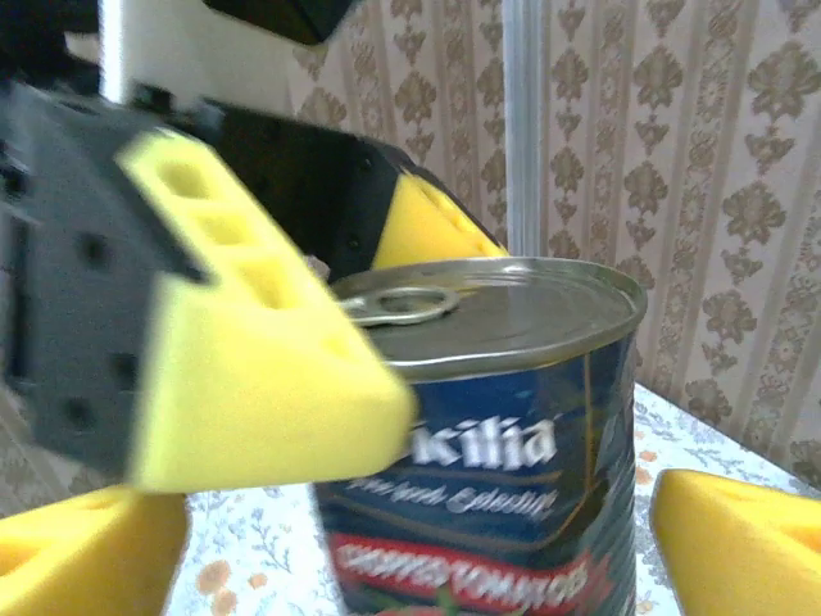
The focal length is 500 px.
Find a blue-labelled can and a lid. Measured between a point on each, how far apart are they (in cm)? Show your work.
Blue-labelled can: pixel (500, 513), depth ≈ 8.4 cm
Lid: pixel (508, 313), depth ≈ 9.5 cm
Difference across the image ≈ 3.4 cm
Depth difference = 9.5 - 8.4 = 1.1 cm
Straight-line distance = √(difference across the image² + depth difference²) = √(3.4² + 1.1²) = 3.6 cm
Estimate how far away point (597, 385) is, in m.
0.083
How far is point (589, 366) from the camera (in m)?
0.081
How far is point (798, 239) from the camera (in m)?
0.523
